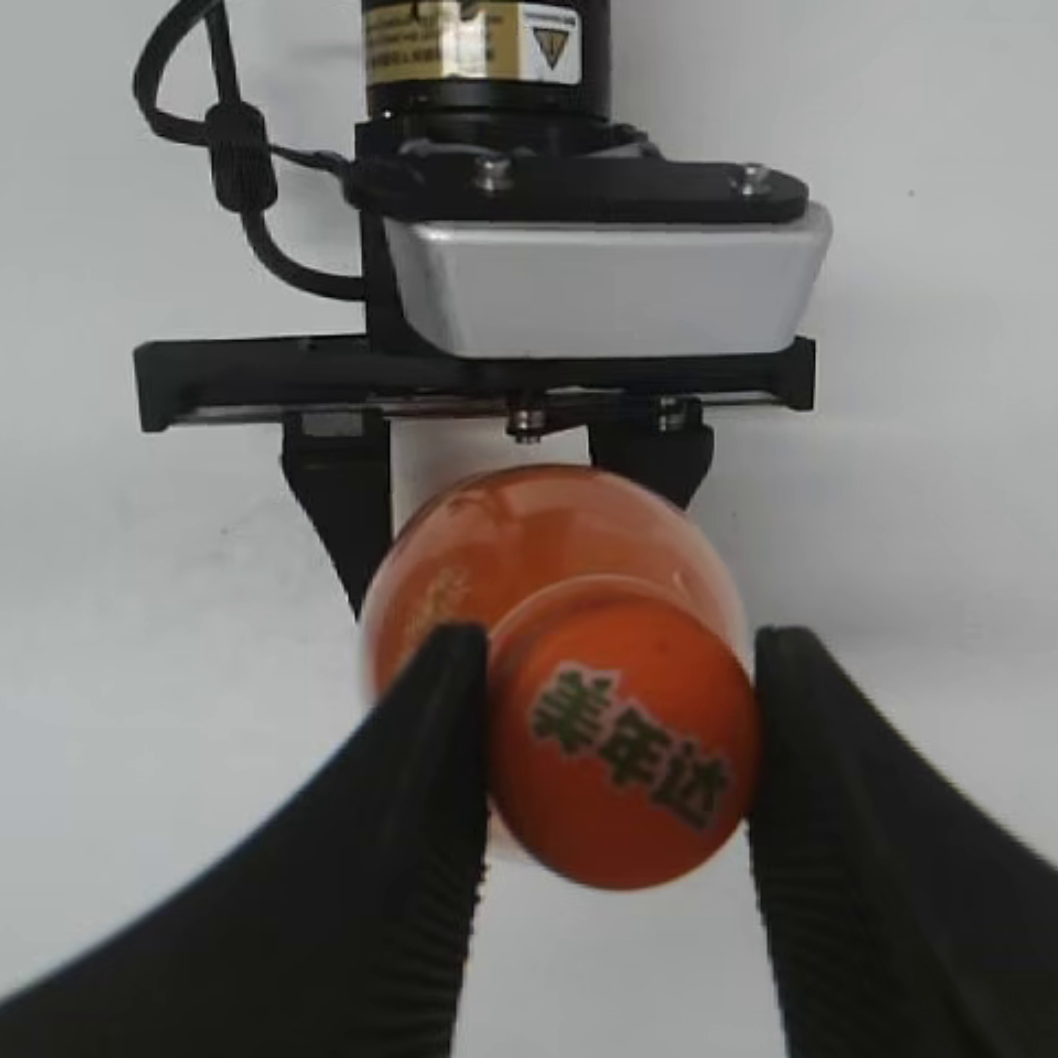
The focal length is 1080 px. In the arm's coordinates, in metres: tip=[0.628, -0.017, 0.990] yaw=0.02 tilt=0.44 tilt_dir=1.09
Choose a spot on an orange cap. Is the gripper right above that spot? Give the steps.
Orange cap: pixel (624, 761)
Going straight down, the gripper lands at: (624, 719)
Error right in the picture ≈ -0.003 m
Error up in the picture ≈ -0.001 m
Picture right, in the arm's axes = (cos(yaw), sin(yaw)) = (cos(0.02), sin(0.02)) = (1.000, 0.020)
Picture up, in the arm's axes = (-sin(yaw), cos(yaw)) = (-0.020, 1.000)
Move = error right × picture right + error up × picture up = -0.003 × (1.000, 0.020) + (-0.001) × (-0.020, 1.000) = (-0.003, -0.001) m
Target = tip + move = (0.628, -0.017) + (-0.003, -0.001) = (0.625, -0.018) m
Distance to move = √((-0.003)² + (-0.001)²) = 0.003 m
Lined up (within 0.02 m)? 0.003 < 0.02, so yes
